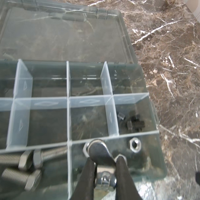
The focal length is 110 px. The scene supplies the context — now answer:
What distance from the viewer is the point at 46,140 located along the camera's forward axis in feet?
0.667

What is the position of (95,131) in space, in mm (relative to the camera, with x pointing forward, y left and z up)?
(222, 9, -57)

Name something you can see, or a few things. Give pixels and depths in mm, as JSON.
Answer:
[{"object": "wing nut", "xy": [99, 151], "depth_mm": 88}, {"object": "lid", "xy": [58, 34], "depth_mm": 283}]

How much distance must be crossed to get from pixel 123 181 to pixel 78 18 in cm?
36.2

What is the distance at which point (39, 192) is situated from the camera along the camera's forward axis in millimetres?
178

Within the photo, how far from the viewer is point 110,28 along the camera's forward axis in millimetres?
320

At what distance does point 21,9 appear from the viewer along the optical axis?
0.947 ft

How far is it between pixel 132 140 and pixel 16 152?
19.6cm

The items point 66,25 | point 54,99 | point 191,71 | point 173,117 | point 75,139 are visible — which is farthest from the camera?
point 191,71

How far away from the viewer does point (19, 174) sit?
169 millimetres

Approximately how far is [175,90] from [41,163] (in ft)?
1.081

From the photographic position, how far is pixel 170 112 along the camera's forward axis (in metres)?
0.266

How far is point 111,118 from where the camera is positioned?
0.197 m

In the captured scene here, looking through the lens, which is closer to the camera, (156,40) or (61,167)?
(61,167)

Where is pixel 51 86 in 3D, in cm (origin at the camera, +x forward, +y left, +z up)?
(23.6, 9.9, 2.6)

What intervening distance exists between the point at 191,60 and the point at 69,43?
14.28 inches

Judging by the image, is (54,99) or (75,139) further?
(75,139)

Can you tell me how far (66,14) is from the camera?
1.012ft
